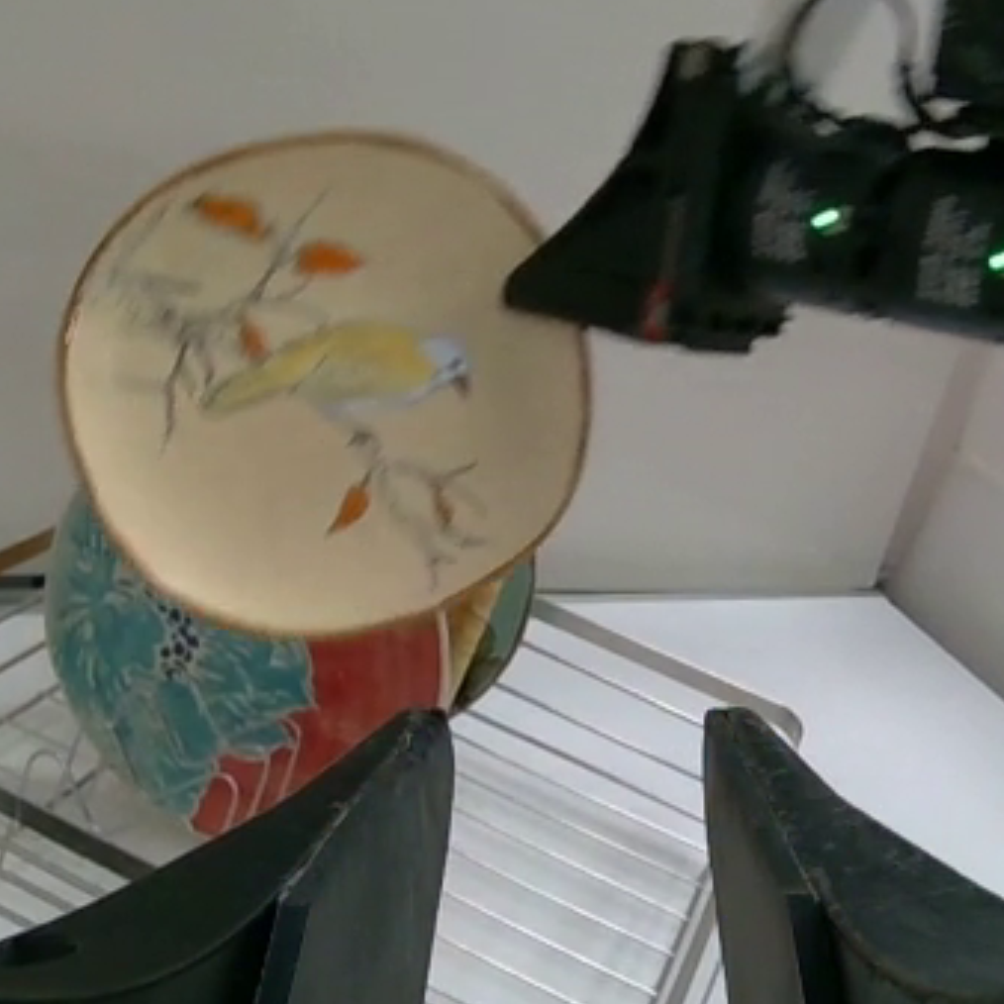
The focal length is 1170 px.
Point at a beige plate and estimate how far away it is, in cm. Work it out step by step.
Position in the image: (322, 435)
Endpoints: (227, 156), (418, 614)
Size in the image = sqrt((418 - 227)**2 + (614 - 156)**2) = 496 px
Real size ~ 19.0 cm
Distance from the camera = focal length * real size / size in the image = 1170 * 19.0 / 496 = 44.8 cm
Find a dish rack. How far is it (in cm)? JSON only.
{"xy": [571, 966], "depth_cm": 59.4}
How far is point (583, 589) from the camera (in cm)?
98.9
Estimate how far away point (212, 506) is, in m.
0.424
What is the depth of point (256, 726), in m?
0.570
